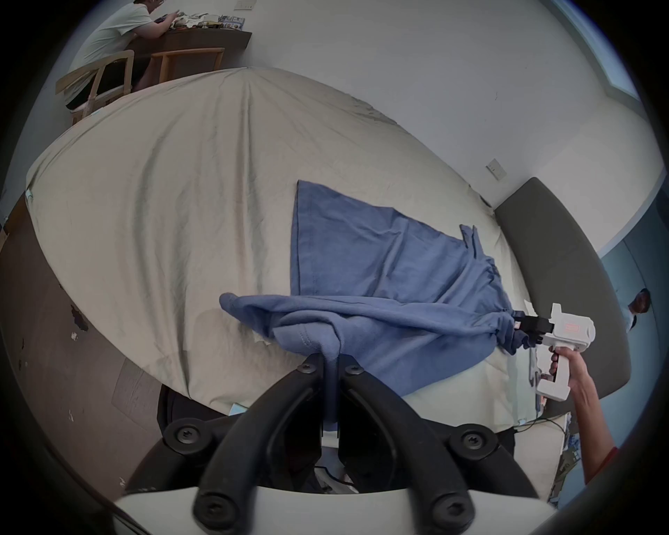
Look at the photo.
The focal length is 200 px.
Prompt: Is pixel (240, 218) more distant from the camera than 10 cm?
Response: Yes.

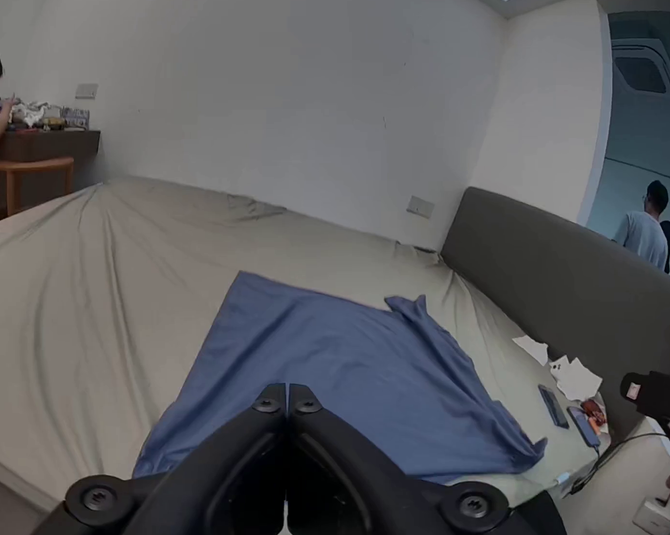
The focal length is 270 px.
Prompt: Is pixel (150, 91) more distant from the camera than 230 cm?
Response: No.

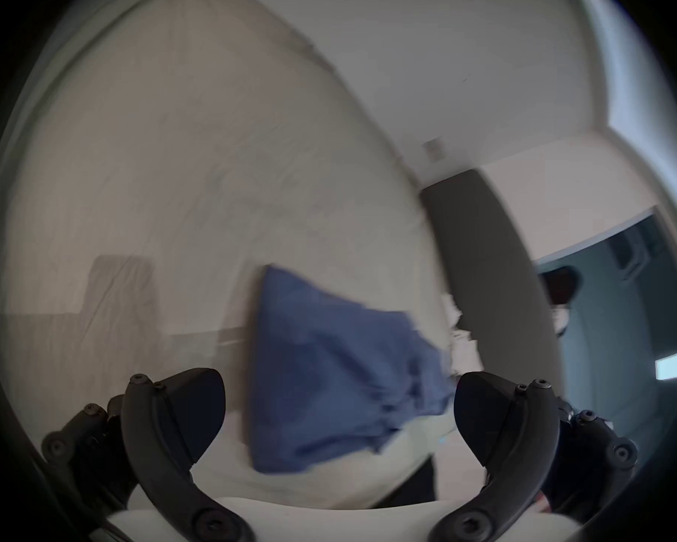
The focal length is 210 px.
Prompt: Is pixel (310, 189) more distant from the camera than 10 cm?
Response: Yes.

